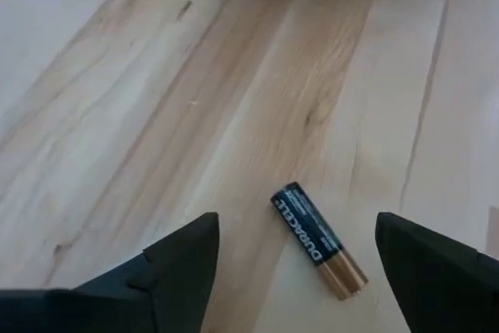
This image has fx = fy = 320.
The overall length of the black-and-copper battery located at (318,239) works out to 0.05 m.
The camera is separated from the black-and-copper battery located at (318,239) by 0.12 m.
